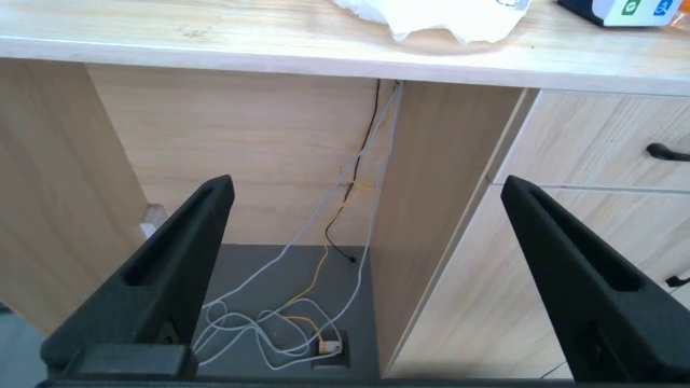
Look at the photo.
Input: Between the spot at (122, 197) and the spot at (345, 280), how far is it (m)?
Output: 0.713
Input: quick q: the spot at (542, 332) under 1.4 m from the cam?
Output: yes
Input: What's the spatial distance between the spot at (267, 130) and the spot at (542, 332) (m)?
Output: 0.789
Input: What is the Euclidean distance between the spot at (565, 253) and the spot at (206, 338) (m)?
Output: 1.149
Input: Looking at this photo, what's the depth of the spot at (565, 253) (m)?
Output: 0.096
